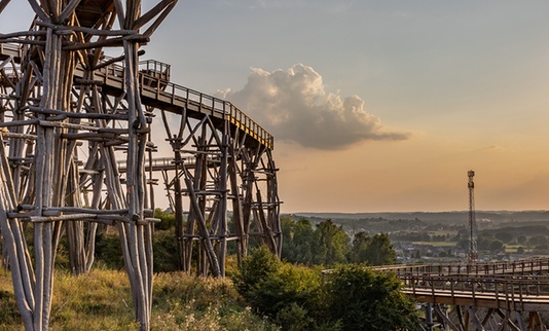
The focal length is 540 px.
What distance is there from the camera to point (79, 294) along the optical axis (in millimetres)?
18223

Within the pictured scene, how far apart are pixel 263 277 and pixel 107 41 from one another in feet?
34.9

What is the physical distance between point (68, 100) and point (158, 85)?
10.6 m

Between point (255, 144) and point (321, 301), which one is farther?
point (255, 144)

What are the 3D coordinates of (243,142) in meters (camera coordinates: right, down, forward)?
(-1.93, -1.49, 34.93)

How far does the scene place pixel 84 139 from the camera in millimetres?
15685

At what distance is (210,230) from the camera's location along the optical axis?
33.3m

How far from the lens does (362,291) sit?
2139 cm

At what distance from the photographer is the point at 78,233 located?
23038 millimetres

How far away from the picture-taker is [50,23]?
15466 millimetres

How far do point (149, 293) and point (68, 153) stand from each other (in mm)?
6045

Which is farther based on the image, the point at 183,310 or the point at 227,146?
the point at 227,146

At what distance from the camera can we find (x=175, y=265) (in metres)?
33.5

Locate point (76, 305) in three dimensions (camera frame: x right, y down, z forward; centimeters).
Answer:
(-580, 413, 1706)

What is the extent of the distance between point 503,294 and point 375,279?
6.36 m

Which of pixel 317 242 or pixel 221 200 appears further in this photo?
pixel 317 242

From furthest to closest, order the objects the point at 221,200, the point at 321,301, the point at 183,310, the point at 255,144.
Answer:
the point at 255,144 → the point at 221,200 → the point at 321,301 → the point at 183,310

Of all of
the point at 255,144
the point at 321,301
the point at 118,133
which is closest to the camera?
the point at 118,133

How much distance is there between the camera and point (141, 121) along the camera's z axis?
15.0 metres

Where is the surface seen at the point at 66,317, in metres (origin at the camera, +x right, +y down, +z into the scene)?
(-5.64, 4.13, 15.82)

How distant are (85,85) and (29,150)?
14903 millimetres

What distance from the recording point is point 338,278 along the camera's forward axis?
873 inches

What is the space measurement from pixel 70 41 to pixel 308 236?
2289 inches
